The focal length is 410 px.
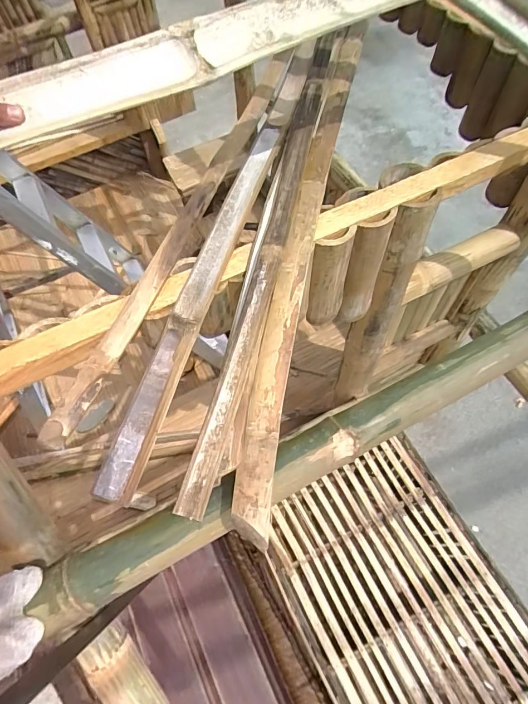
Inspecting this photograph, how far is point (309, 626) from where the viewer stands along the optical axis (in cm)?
124.4

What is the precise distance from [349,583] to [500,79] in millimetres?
1378

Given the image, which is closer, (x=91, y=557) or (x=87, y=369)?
(x=91, y=557)

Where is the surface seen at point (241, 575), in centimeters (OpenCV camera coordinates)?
(-10.7, 105.6, 193.4)

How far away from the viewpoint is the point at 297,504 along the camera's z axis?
4.498 feet

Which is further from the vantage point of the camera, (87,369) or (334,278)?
(334,278)

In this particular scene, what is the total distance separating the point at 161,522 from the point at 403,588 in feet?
3.553

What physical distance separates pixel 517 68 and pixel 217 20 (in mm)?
663

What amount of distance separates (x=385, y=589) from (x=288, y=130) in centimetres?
128.7

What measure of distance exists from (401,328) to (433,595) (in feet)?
2.656

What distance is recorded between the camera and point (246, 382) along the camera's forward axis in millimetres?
489

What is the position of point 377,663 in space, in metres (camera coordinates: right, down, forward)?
(0.325, 0.893, 1.176)

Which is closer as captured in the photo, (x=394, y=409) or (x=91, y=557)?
(x=91, y=557)

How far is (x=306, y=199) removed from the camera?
0.638 m

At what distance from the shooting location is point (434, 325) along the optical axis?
132.7 centimetres

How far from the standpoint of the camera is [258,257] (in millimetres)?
568

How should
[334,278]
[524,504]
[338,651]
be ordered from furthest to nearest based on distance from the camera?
[524,504] > [338,651] > [334,278]

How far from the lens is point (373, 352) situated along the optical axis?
3.540ft

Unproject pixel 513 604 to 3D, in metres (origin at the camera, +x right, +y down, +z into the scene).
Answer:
(0.743, 0.749, 1.218)

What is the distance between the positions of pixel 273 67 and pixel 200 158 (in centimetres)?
155.3

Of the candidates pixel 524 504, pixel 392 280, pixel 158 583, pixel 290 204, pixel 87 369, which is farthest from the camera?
pixel 524 504

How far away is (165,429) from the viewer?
179.7 cm

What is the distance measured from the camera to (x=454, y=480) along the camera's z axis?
2.302 meters
